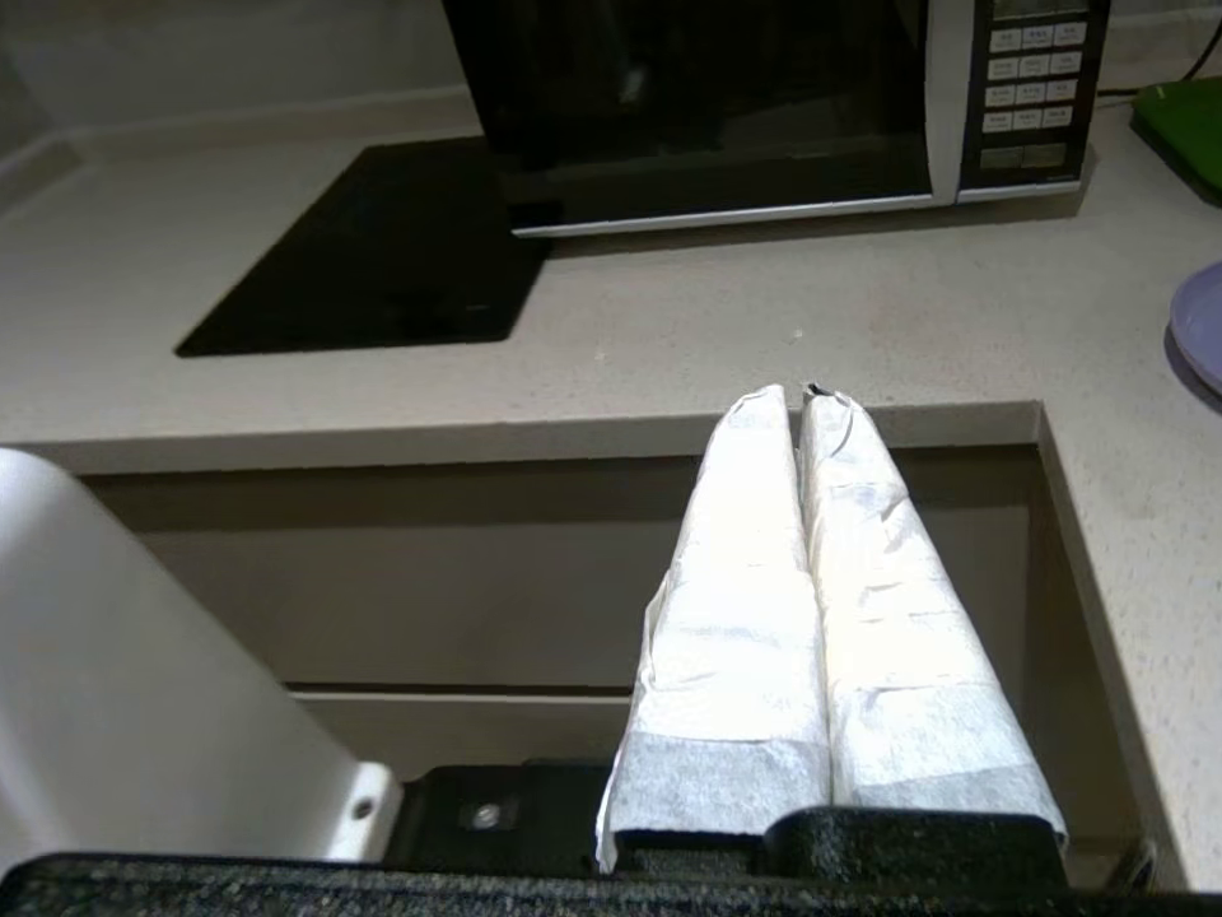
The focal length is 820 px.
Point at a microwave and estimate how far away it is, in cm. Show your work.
Pixel: (685, 112)
Endpoints: (479, 118), (1090, 118)
Apparent size = 1090 − 479 = 611 px
True size ≈ 47.3 cm
Distance from the camera = focal length × true size / apparent size = 820 × 47.3 / 611 = 63.5 cm
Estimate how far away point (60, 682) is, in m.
0.29
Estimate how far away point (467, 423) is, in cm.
58.2
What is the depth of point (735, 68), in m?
0.61
